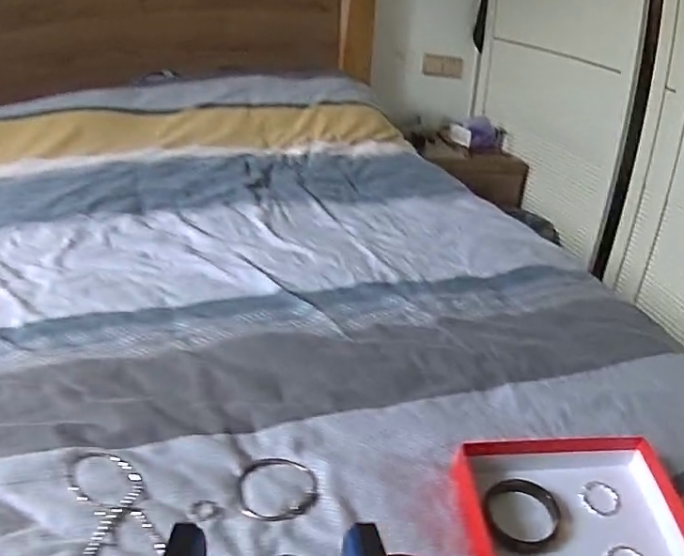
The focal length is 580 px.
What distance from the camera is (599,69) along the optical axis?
1.582 metres

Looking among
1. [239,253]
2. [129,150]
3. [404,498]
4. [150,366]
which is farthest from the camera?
[129,150]

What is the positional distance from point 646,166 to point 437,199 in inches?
30.83

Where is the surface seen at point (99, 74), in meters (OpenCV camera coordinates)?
(-0.727, -0.667, 1.620)

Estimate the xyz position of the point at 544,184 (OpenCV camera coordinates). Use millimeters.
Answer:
(702, -343, 1914)

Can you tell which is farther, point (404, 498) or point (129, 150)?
point (129, 150)

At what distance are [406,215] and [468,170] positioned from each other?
0.907m

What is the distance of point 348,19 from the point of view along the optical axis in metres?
1.824

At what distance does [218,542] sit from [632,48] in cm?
166.4

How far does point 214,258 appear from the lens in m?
0.834

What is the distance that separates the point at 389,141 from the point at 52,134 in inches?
34.39

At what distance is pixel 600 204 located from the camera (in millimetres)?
1665

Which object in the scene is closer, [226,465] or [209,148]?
[226,465]

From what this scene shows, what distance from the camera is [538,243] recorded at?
1.015 m

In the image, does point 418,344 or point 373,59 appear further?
point 373,59

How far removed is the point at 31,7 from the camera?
1446mm

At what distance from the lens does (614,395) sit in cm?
61.6

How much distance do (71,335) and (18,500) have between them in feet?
0.858

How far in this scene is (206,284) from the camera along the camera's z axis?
762 millimetres

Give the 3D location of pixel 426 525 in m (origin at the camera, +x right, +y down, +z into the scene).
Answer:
(0.072, 0.197, 0.433)

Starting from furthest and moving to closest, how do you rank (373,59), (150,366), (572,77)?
1. (373,59)
2. (572,77)
3. (150,366)

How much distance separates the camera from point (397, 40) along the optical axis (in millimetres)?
2006

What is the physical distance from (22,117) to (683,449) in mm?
1535
